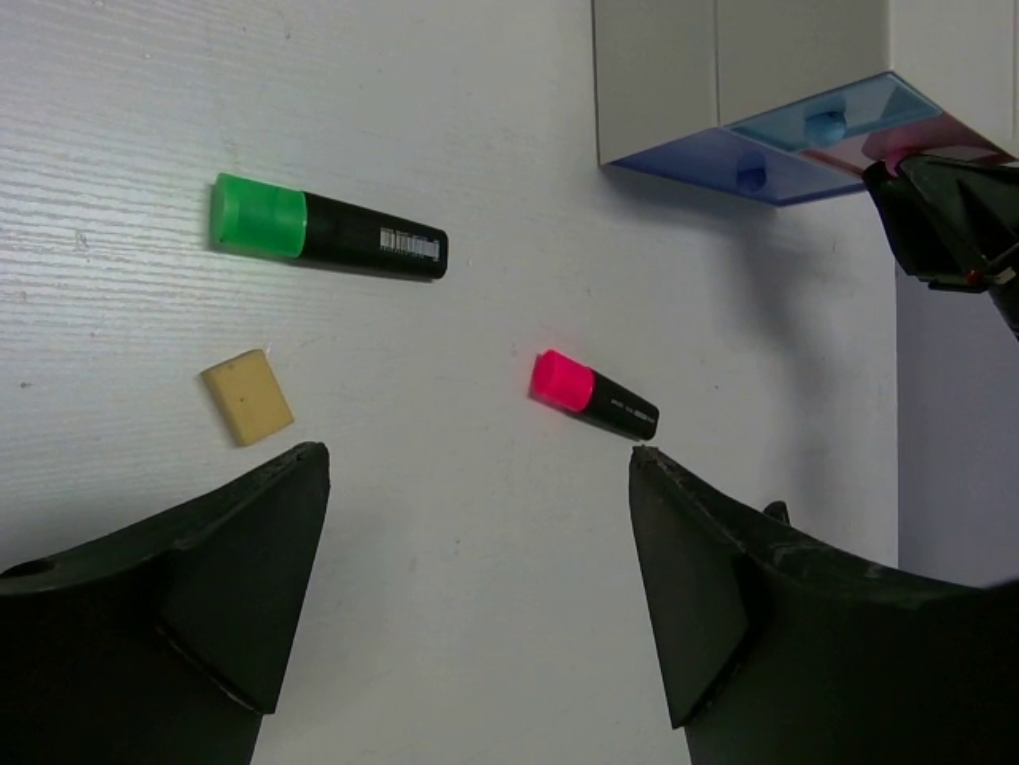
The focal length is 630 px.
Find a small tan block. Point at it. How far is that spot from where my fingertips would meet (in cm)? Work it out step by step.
Where the fingertips would meet: pixel (475, 459), depth ≈ 14.9 cm
Small tan block: pixel (242, 383), depth ≈ 23.7 cm
Forward = object depth - fingertip depth = 23.7 - 14.9 = 8.8 cm
Right of the fingertips ≈ -9.2 cm
Down from the fingertips ≈ -1.9 cm
Total distance = √(forward² + right² + down²) = √(8.8² + (-9.2)² + (-1.9)²) = 12.9 cm
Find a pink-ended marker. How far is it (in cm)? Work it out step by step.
Location: (564, 383)
Opposite edges: (584, 419), (605, 378)
Size in pixels = √((605 - 584)² + (419 - 378)²) = 46 px
Actual size ≈ 2.7 cm
Distance = focal length × actual size / size in pixels = 630 × 2.7 / 46 = 37.0 cm
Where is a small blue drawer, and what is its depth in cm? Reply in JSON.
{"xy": [871, 104], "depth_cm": 29.4}
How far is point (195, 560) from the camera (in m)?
0.086
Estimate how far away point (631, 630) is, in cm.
40.6
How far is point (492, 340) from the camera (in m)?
0.330
